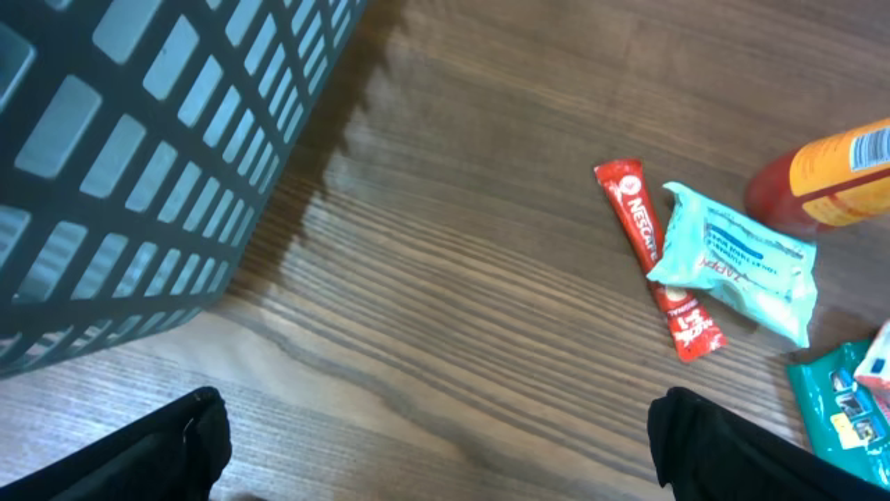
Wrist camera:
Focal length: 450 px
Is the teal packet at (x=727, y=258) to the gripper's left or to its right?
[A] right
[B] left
[A] right

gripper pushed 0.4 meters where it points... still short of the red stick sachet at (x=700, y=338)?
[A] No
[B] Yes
[A] No

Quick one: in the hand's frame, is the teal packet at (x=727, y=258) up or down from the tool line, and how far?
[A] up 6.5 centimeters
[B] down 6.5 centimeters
[B] down 6.5 centimeters

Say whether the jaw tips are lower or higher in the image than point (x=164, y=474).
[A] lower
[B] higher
[B] higher

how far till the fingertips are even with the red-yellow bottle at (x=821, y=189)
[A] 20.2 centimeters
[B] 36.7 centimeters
[A] 20.2 centimeters

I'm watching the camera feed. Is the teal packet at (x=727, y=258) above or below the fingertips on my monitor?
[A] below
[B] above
[B] above

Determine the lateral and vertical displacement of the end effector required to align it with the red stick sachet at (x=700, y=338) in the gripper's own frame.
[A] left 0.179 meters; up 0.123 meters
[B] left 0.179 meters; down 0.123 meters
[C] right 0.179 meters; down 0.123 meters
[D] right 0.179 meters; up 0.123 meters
[C] right 0.179 meters; down 0.123 meters

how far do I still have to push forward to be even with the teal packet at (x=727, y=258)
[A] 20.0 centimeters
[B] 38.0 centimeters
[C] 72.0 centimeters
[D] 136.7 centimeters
[A] 20.0 centimeters

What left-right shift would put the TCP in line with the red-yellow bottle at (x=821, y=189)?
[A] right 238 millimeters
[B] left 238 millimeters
[A] right 238 millimeters

